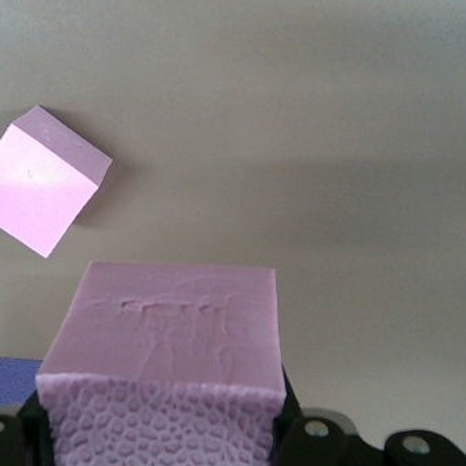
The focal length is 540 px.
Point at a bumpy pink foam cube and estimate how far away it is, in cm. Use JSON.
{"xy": [43, 171], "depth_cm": 31.2}
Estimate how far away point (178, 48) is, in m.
0.348
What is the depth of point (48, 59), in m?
0.349
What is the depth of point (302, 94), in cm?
36.0
